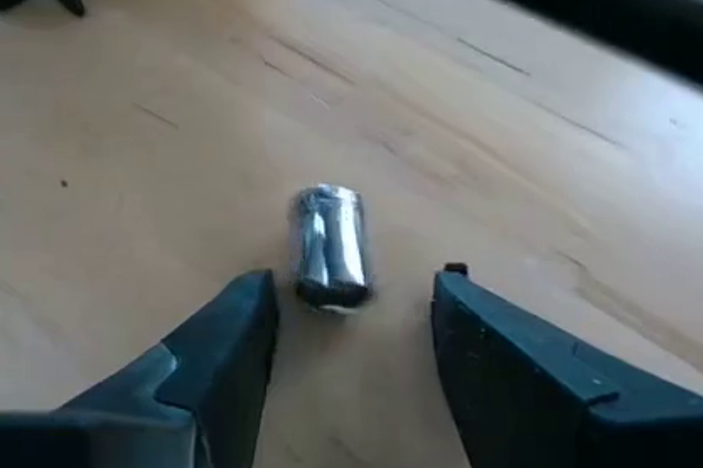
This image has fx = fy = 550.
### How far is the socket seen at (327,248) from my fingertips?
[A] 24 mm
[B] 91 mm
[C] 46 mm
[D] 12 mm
D

